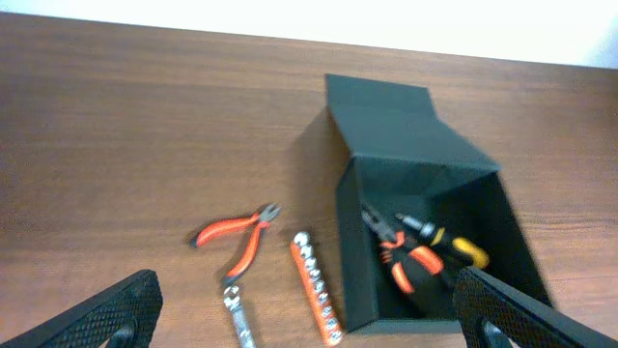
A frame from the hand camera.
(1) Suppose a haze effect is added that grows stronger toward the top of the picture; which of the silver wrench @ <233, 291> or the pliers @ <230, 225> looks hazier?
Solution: the pliers
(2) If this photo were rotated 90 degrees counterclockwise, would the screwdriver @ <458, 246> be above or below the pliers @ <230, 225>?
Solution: above
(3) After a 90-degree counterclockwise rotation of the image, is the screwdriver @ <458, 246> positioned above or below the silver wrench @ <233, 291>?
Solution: above
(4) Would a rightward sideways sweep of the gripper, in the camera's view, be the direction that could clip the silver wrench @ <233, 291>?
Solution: no
